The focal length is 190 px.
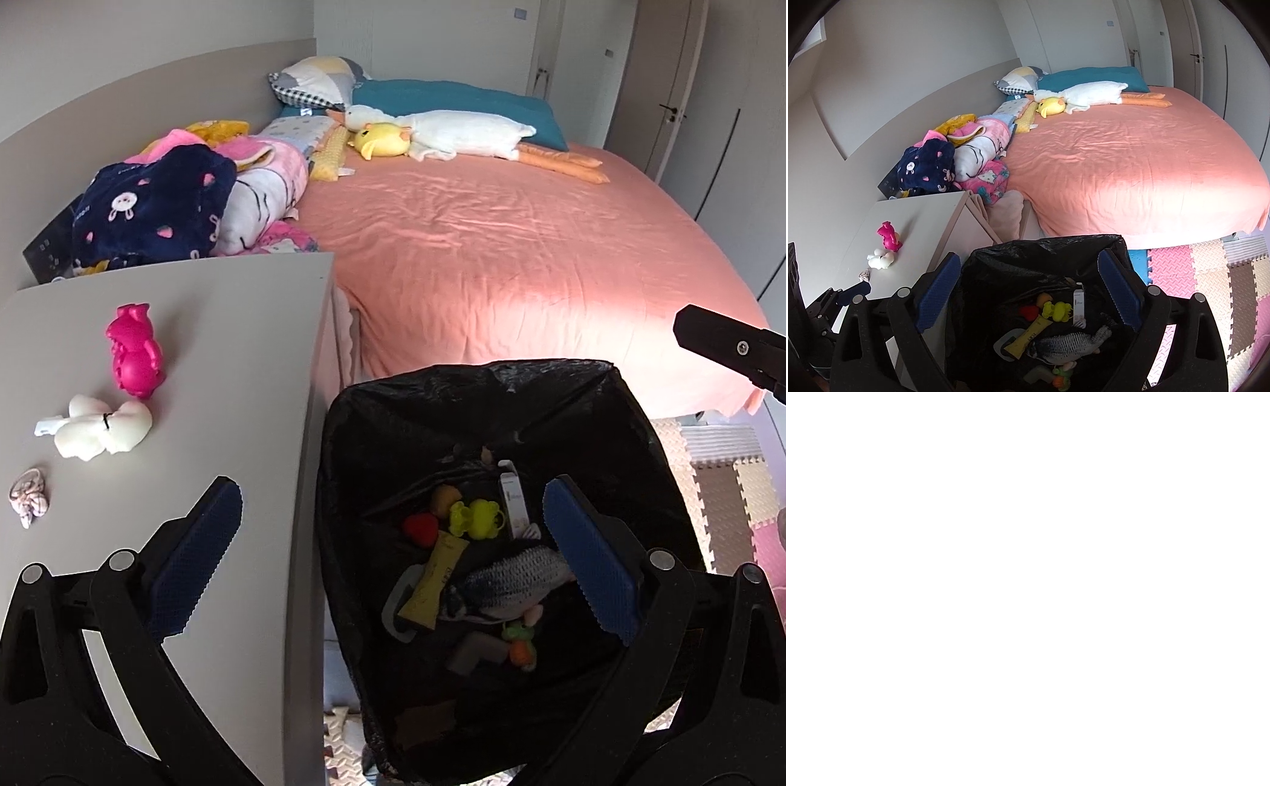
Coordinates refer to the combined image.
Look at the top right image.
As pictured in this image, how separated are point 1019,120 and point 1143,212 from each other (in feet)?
3.16

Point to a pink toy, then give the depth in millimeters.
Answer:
(889, 237), 293 millimeters

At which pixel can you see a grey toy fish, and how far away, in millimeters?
(1068,344), 303 millimeters

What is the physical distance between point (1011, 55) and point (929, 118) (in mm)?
1821

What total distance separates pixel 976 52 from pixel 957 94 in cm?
58.9

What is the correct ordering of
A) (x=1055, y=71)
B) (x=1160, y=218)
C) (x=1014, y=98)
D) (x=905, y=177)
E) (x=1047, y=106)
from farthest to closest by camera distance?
(x=1055, y=71)
(x=1014, y=98)
(x=1047, y=106)
(x=1160, y=218)
(x=905, y=177)

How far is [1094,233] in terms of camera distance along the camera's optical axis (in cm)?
81.1

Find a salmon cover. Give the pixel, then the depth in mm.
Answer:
(1134, 157), 718 mm

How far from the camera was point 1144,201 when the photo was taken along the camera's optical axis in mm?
632

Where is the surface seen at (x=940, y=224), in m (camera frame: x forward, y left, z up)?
(0.330, 0.174, -0.041)

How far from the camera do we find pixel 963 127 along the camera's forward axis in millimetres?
795

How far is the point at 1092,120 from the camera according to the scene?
103.4 centimetres

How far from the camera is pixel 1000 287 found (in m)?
0.42

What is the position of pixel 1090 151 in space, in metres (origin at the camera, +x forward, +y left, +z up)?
(0.831, -0.293, 0.248)

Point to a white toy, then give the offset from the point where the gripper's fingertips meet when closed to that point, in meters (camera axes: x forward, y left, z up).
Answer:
(880, 260), offset (0.142, 0.302, -0.079)

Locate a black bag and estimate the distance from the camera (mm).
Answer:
(1005, 259), 379 mm

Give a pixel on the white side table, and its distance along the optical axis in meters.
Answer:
[926,211], 0.372 meters

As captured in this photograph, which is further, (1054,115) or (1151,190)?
(1054,115)

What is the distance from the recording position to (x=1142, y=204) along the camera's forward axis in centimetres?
63.9

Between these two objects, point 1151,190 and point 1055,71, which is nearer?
point 1151,190

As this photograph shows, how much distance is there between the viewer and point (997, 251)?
1.206 ft

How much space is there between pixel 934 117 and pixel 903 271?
0.86 meters

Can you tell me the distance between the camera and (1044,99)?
123.6 cm
